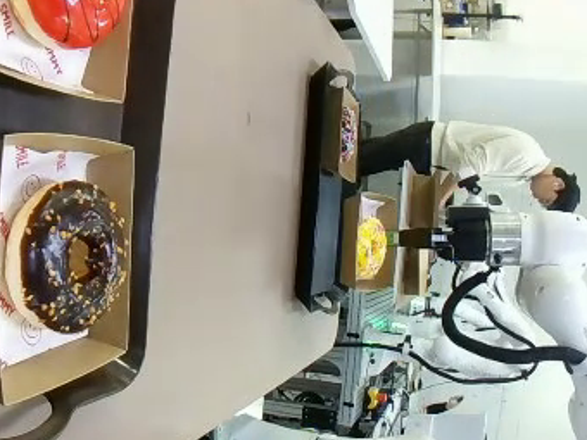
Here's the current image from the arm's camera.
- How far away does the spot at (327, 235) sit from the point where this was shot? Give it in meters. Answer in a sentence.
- Looking through the camera, the spot at (327, 235) is about 1.045m away.
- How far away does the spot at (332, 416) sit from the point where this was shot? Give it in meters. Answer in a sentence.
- Looking through the camera, the spot at (332, 416) is about 2.578m away.
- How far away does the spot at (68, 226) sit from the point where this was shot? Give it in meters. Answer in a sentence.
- Looking through the camera, the spot at (68, 226) is about 0.348m away.
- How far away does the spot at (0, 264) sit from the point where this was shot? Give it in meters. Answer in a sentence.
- Looking through the camera, the spot at (0, 264) is about 0.297m away.
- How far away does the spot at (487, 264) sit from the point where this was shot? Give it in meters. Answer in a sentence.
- Looking through the camera, the spot at (487, 264) is about 0.985m away.
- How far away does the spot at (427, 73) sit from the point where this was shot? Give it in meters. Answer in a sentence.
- Looking through the camera, the spot at (427, 73) is about 3.968m away.
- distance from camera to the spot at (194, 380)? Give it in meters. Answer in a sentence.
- The camera sees the spot at (194, 380) at a depth of 0.608m.
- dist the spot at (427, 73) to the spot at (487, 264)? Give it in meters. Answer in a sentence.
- The estimated distance from the spot at (487, 264) to the spot at (427, 73) is 3.207m.
